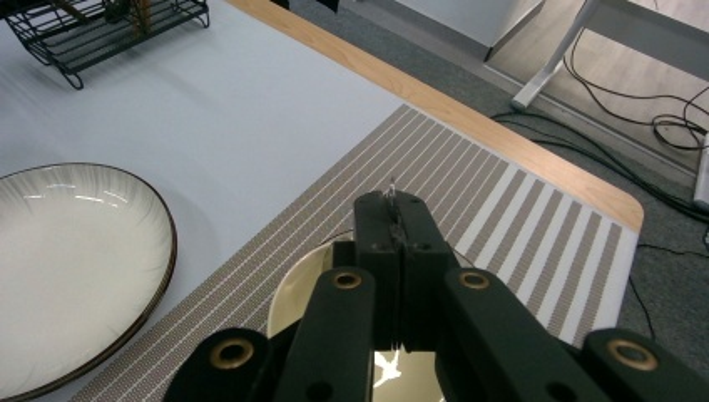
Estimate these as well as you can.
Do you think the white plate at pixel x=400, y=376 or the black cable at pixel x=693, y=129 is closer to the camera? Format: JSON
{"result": "white plate"}
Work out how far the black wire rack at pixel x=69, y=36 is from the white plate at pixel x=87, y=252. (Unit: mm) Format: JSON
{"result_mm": 335}
